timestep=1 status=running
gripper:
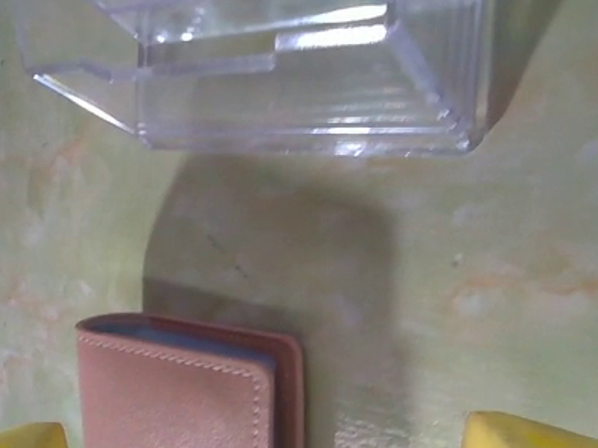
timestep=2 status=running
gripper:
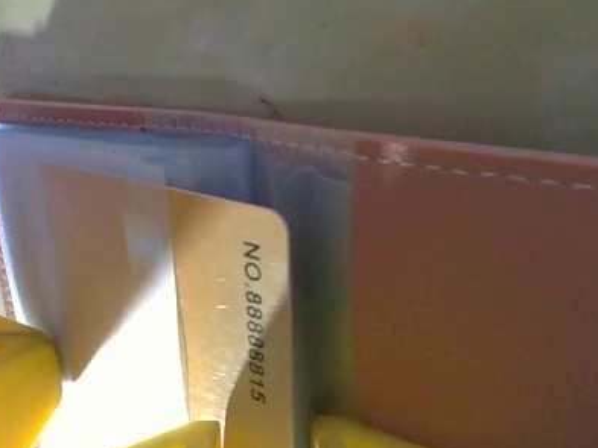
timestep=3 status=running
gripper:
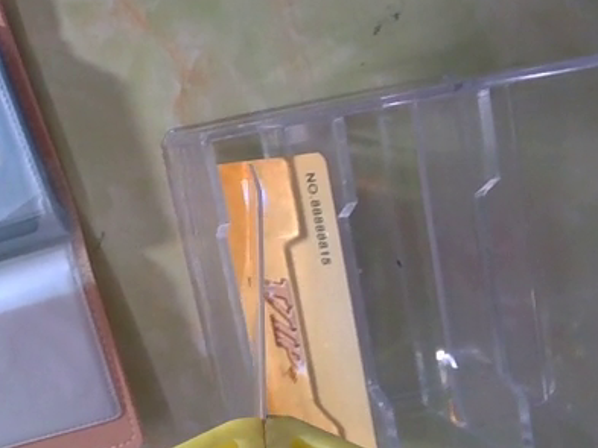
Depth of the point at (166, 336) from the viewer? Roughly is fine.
roughly 203 mm
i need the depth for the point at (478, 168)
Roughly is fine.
roughly 199 mm
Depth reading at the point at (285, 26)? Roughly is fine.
roughly 187 mm
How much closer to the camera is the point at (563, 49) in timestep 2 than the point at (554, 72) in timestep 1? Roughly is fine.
63 mm
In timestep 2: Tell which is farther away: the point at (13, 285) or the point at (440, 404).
the point at (13, 285)
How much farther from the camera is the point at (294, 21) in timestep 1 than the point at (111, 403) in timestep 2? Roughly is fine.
42 mm
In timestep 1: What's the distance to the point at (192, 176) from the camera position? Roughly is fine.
roughly 179 mm
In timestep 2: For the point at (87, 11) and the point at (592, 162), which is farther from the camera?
the point at (87, 11)
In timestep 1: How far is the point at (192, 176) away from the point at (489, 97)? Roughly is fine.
roughly 89 mm
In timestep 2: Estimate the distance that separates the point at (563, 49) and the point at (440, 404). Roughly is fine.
roughly 46 mm
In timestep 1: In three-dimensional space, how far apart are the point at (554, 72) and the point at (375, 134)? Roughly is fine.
roughly 41 mm
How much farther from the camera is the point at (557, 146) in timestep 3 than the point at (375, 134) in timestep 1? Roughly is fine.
54 mm
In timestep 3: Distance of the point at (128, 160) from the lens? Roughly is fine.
roughly 191 mm
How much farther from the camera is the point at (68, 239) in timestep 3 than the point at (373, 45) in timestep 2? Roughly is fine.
111 mm
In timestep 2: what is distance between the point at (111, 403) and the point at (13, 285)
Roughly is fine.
roughly 34 mm
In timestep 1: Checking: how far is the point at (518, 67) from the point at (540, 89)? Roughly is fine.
roughly 7 mm
